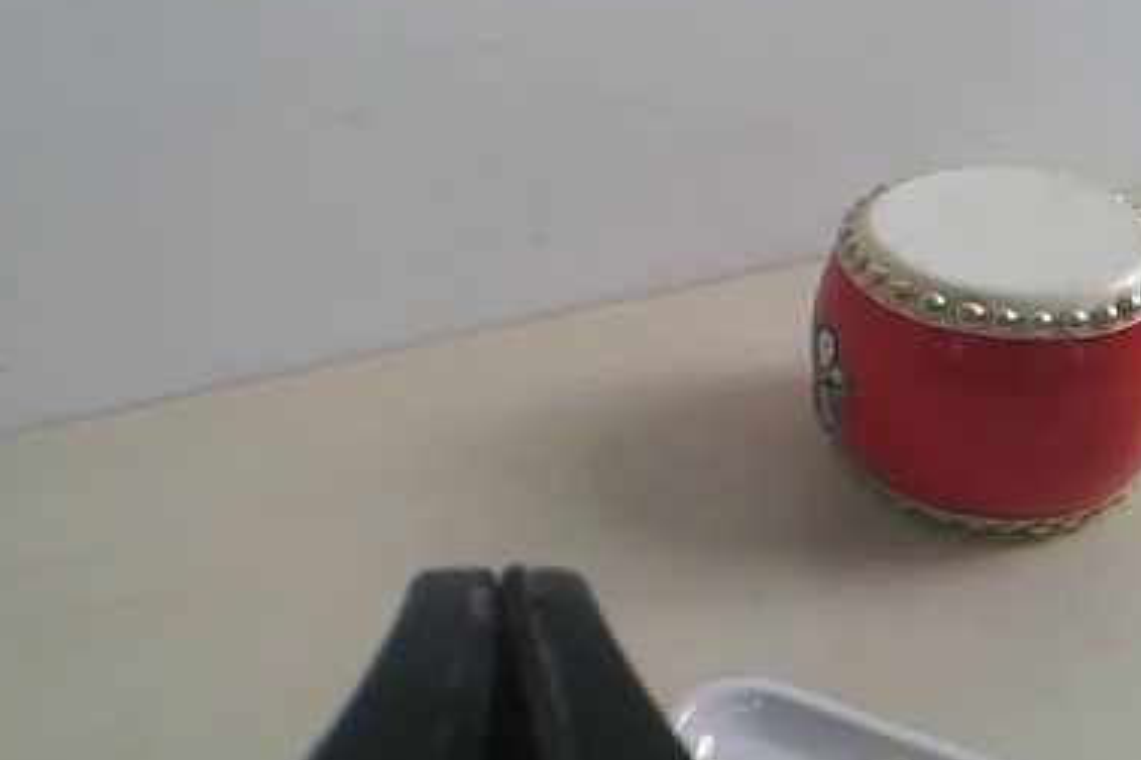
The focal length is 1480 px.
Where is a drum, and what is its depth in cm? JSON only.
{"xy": [1003, 304], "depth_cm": 53.4}
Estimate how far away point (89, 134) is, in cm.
62.3
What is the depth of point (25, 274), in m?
0.647
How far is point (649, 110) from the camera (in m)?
0.701
